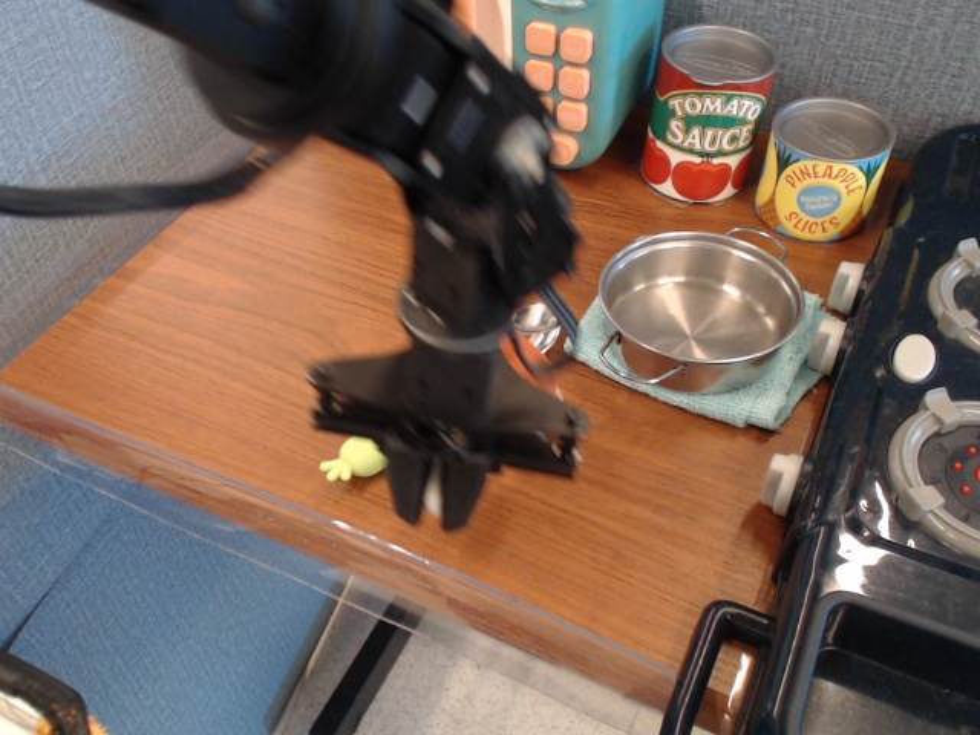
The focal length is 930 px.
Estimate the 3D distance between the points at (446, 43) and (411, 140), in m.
0.024
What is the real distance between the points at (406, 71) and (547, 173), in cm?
6.5
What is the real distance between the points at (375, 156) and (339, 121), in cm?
3.3
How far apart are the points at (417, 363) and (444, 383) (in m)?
0.012
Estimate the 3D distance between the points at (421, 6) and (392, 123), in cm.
2.6
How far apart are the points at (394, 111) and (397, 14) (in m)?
0.033
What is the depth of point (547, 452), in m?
0.345
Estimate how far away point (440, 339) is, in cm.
29.1
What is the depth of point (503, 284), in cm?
27.6
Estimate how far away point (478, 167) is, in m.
0.231
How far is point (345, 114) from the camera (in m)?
0.177
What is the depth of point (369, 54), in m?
0.172
